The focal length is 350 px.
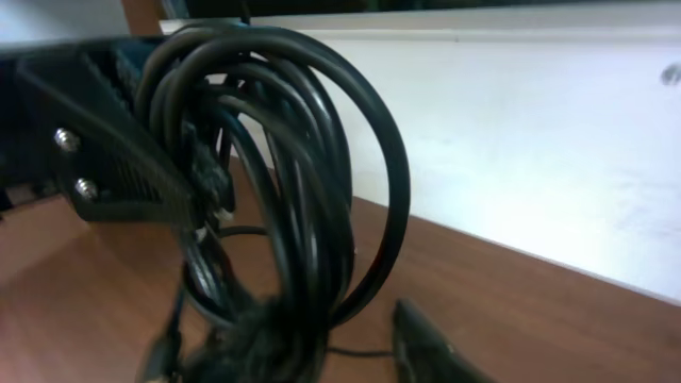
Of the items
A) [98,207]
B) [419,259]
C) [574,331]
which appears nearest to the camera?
[98,207]

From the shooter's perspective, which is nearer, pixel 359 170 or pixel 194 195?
pixel 194 195

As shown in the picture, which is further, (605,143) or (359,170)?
(359,170)

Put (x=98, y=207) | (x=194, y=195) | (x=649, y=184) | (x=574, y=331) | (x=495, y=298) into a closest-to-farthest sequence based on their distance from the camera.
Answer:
1. (x=194, y=195)
2. (x=98, y=207)
3. (x=649, y=184)
4. (x=574, y=331)
5. (x=495, y=298)

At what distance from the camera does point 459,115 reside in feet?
1.78

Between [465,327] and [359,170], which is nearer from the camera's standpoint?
[465,327]

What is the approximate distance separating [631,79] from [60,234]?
1173mm

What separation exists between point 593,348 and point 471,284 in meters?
0.18

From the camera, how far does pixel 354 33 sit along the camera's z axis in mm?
580

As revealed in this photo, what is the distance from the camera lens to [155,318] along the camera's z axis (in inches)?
25.30

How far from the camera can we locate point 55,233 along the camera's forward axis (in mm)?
865

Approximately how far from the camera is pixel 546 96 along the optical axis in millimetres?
451

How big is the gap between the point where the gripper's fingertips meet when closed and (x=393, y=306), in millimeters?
521

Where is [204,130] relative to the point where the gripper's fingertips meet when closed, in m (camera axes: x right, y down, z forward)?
(-0.045, -0.055, 0.023)

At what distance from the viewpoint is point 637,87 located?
0.39m

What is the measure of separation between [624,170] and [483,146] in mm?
180

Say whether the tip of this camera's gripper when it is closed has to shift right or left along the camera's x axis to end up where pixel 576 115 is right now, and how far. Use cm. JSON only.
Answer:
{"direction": "right", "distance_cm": 30.9}

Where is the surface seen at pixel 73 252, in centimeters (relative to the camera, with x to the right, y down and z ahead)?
(-65.4, 15.6, 84.7)

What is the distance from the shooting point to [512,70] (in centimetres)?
45.9

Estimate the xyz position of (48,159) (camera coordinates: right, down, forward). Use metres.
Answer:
(-0.109, -0.012, 0.129)

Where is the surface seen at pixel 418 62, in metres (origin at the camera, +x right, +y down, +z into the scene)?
(0.126, -0.198, 0.535)

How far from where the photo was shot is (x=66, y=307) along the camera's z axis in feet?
2.31

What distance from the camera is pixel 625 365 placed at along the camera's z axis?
45.1 centimetres

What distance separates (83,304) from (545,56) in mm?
920

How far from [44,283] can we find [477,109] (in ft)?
3.19

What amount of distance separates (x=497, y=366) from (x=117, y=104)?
54.2 centimetres

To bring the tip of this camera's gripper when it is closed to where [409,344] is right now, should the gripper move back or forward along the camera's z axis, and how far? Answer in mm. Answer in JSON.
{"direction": "back", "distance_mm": 23}
